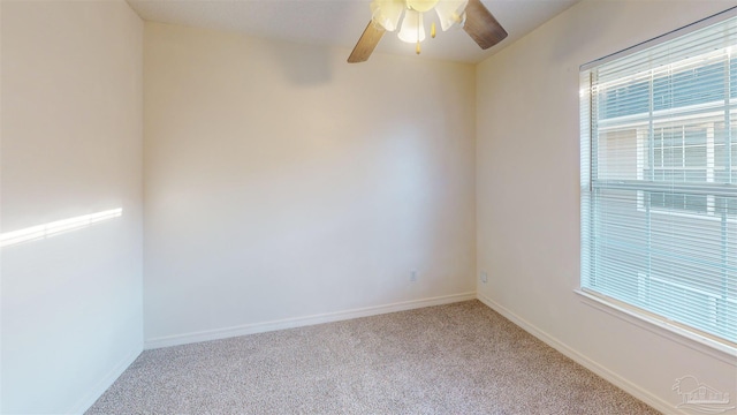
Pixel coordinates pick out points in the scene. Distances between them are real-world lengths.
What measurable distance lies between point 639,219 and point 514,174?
1024 mm

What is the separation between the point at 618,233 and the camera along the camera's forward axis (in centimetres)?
189

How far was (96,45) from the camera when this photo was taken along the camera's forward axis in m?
1.75

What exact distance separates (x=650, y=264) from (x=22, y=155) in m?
3.36

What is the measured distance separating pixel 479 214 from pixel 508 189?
487 mm

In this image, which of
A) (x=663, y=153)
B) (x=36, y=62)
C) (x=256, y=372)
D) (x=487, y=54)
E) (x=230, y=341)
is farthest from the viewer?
(x=487, y=54)

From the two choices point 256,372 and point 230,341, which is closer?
point 256,372

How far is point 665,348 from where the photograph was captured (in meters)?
1.62

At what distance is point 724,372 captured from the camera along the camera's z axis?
55.2 inches

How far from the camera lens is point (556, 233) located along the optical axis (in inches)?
89.3

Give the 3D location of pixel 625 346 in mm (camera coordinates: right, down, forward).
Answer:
(1621, 874, 1800)

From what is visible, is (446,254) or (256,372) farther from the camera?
(446,254)

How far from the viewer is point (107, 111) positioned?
186 centimetres

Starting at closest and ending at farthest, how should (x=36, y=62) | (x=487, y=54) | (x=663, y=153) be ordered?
(x=36, y=62) → (x=663, y=153) → (x=487, y=54)

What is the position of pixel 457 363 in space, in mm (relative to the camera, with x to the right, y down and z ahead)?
(653, 1142, 2092)

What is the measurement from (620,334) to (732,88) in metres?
1.47

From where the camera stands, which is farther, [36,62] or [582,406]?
[582,406]

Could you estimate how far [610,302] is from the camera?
1.90m

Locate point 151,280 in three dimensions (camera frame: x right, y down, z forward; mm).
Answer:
(-1764, 594, 2322)

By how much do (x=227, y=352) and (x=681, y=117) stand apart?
3353 millimetres

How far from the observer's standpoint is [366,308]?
2861 mm

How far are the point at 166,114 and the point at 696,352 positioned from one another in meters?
3.74

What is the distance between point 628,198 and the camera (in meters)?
1.84
